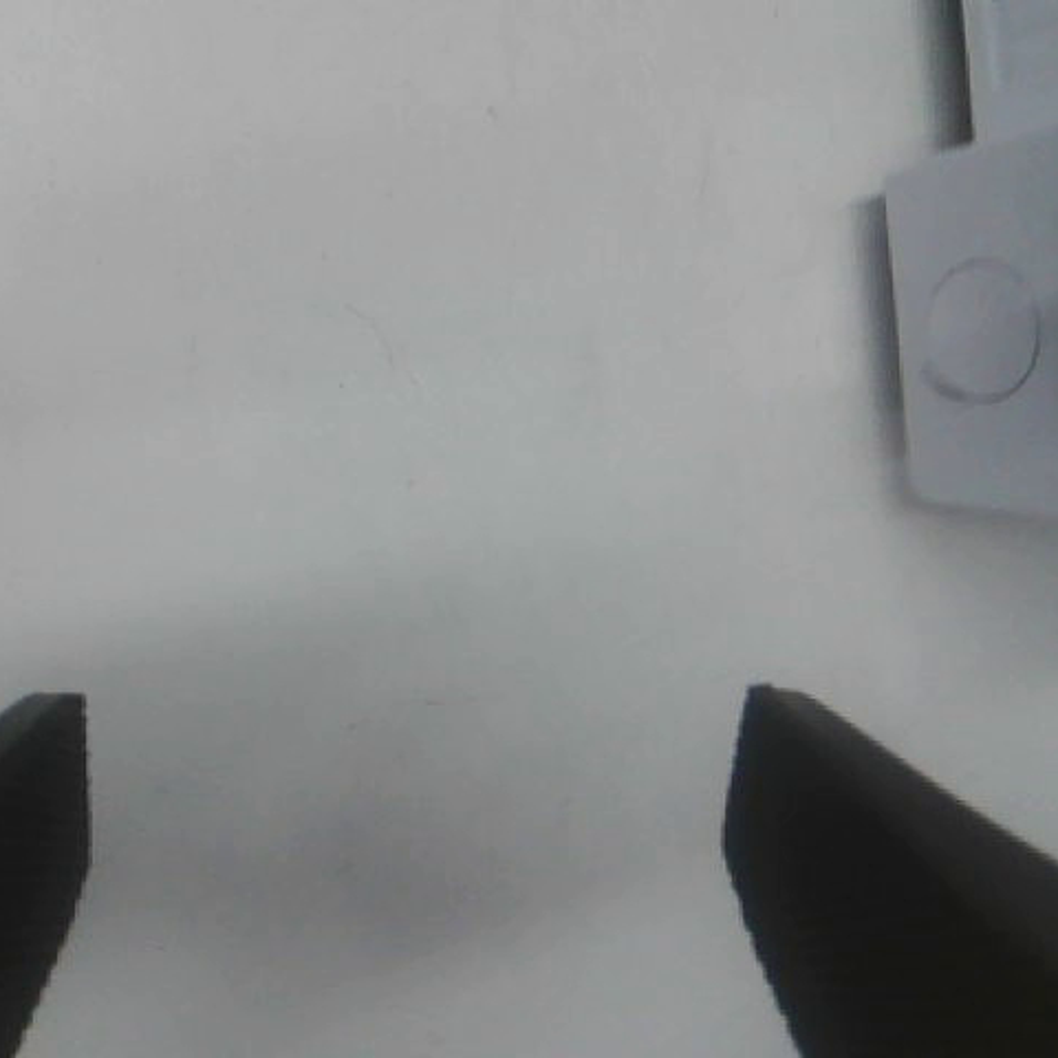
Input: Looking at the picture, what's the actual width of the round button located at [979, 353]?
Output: 3.0 centimetres
